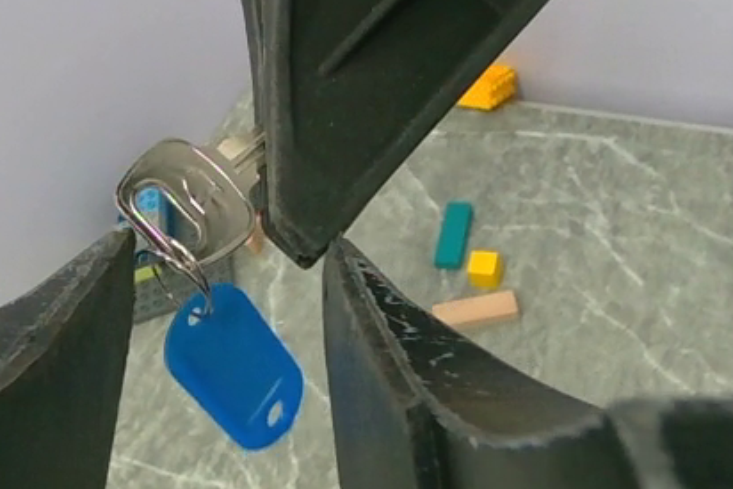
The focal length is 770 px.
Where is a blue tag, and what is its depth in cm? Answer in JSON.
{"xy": [232, 363], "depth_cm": 15.6}
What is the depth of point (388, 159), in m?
0.151
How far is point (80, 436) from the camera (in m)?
0.106
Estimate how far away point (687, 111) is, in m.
0.802
